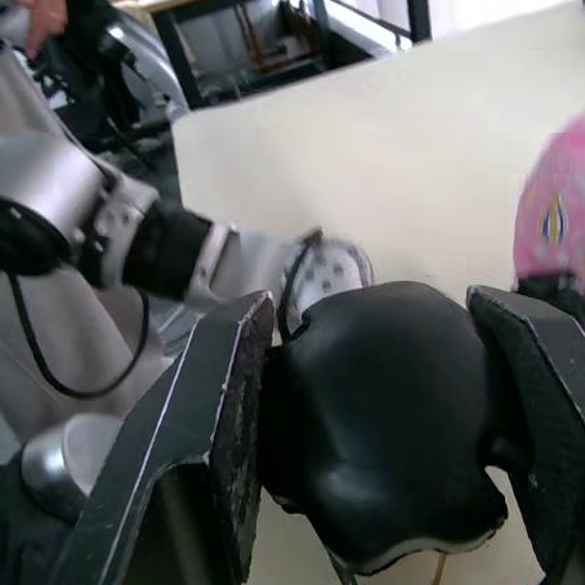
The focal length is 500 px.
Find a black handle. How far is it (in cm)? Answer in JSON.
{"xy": [380, 431], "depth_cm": 7.0}
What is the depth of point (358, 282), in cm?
30.2
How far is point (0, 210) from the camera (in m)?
0.266
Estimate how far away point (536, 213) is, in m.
0.270
